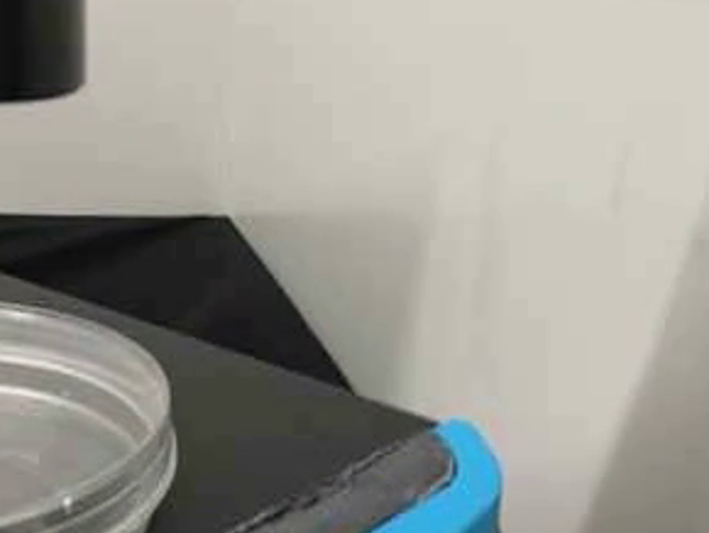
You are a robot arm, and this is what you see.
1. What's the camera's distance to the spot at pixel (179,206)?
About 0.995 m.
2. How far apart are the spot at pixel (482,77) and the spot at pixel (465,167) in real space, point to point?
About 0.047 m.
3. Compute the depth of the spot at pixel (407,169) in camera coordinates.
About 0.632 m.
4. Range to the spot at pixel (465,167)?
About 0.562 m.
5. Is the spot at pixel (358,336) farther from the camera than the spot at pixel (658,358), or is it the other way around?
The spot at pixel (358,336).
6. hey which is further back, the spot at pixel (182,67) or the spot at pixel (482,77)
The spot at pixel (182,67).
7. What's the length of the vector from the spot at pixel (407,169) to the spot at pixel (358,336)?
About 0.135 m.
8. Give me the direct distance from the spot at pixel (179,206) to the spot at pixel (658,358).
About 0.648 m.
